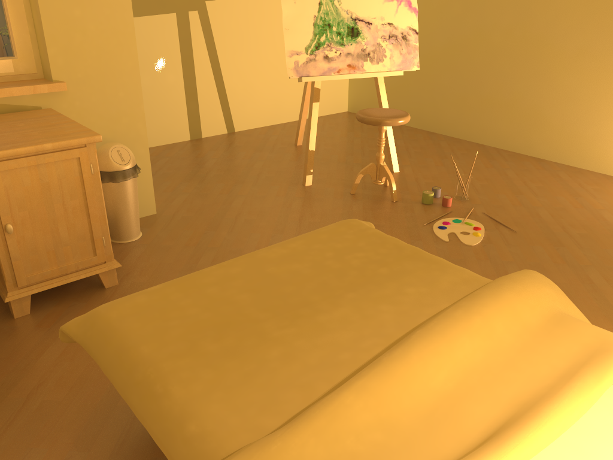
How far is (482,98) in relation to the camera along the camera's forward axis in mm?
4684

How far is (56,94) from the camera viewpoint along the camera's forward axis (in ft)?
8.84

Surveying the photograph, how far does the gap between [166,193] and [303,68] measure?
4.09 feet

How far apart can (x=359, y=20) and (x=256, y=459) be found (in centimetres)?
324

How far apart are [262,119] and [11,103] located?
9.63 ft

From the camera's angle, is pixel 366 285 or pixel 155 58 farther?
pixel 155 58

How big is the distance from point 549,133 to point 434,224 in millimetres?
1828

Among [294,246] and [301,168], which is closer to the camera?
[294,246]

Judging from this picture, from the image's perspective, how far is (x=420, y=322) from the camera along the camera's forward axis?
1505 millimetres

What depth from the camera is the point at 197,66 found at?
466 cm

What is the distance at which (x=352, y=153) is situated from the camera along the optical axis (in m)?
4.50

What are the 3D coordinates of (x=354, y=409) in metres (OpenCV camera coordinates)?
(0.10, 0.38, 1.13)

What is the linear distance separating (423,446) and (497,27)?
164 inches

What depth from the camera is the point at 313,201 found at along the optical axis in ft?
11.5

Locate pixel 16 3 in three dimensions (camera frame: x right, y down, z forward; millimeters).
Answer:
(-1400, -1094, 2563)

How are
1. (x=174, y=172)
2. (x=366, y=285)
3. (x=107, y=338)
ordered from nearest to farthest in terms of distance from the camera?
1. (x=107, y=338)
2. (x=366, y=285)
3. (x=174, y=172)

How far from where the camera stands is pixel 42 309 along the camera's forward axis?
231 centimetres

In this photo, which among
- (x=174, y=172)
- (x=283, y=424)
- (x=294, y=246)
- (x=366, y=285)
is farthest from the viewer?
(x=174, y=172)

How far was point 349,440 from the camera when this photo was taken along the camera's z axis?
1094 mm

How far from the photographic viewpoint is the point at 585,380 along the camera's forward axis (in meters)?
1.23

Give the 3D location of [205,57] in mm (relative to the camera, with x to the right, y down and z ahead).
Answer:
(-889, -1517, 4680)

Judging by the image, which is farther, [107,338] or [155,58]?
[155,58]

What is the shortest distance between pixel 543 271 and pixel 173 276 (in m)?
1.84
